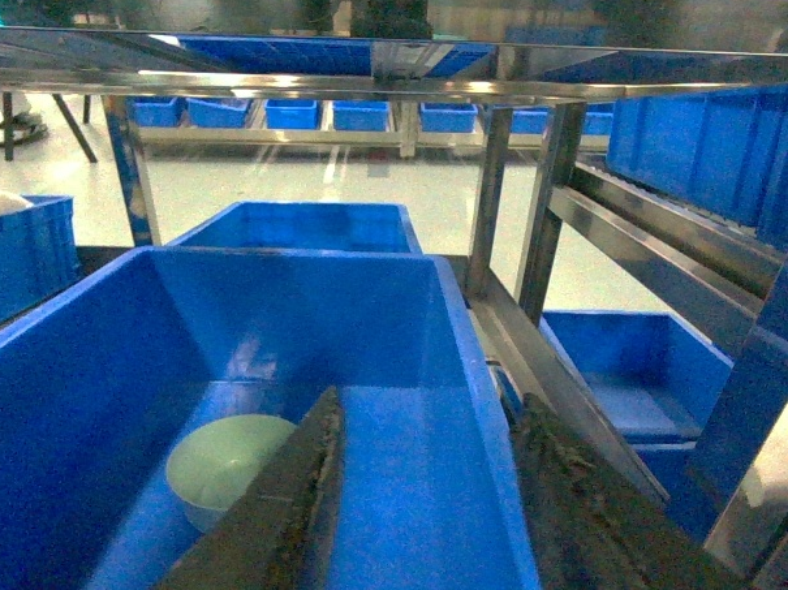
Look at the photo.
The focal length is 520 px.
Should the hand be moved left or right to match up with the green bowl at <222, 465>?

From what I can see, left.

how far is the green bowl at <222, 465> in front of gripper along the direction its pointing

Something like 10.1 inches.

